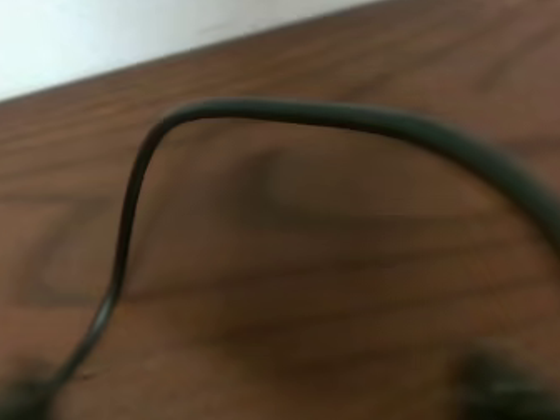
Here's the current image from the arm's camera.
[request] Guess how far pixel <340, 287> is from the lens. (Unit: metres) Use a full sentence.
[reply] The distance from the camera to pixel <340, 287> is 0.211 metres.
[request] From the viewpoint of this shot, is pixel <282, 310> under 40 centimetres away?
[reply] yes
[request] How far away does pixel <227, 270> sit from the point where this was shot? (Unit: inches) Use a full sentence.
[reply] Pixel <227, 270> appears at a camera distance of 8.4 inches.
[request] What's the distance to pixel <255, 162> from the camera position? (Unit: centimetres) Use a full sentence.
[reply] From the lens, pixel <255, 162> is about 23.2 centimetres away.
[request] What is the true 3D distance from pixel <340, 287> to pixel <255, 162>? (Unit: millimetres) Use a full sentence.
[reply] Pixel <255, 162> lies at a distance from pixel <340, 287> of about 64 millimetres.
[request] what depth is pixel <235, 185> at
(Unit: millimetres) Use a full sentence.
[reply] The camera sees pixel <235, 185> at a depth of 228 millimetres.
